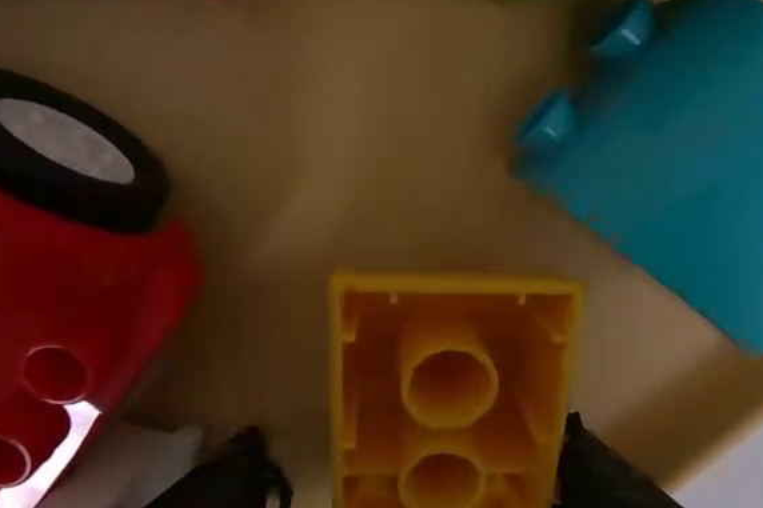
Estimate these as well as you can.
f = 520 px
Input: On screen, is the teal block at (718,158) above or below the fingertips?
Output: Above.
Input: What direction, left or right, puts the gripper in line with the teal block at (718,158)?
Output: Right.
